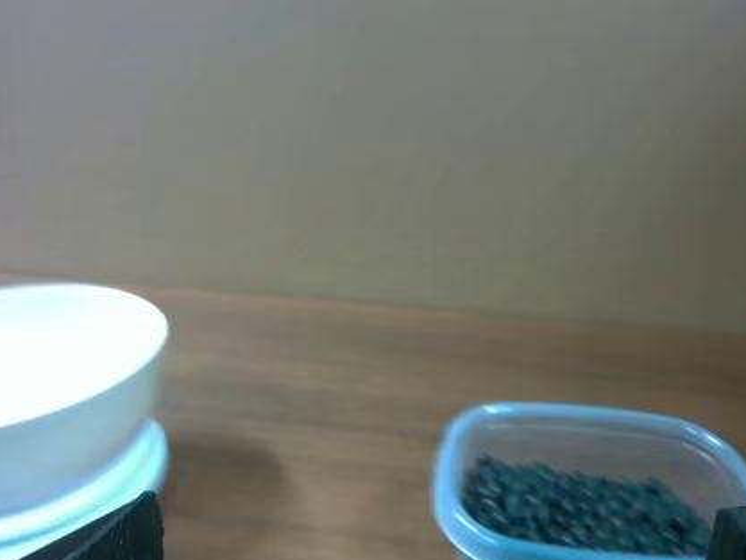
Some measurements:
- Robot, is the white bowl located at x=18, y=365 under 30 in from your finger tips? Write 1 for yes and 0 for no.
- 1
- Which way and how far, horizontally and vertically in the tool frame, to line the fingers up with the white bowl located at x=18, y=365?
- 10.8 in to the left and 4.2 in down
